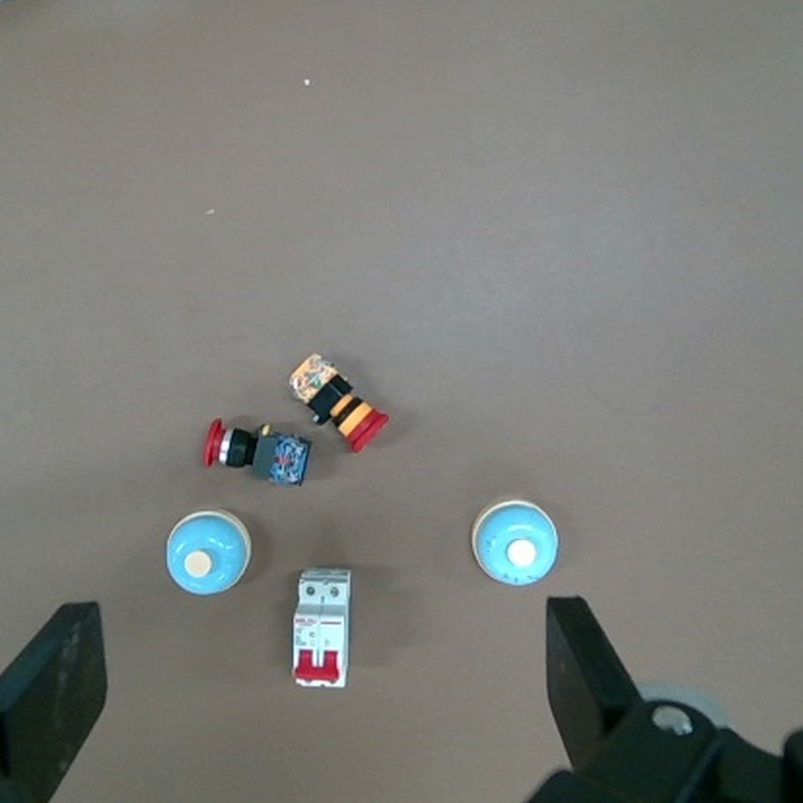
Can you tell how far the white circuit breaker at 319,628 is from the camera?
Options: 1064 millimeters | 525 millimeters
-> 525 millimeters
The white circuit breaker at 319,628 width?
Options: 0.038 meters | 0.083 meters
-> 0.038 meters
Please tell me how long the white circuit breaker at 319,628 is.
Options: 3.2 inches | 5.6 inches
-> 3.2 inches
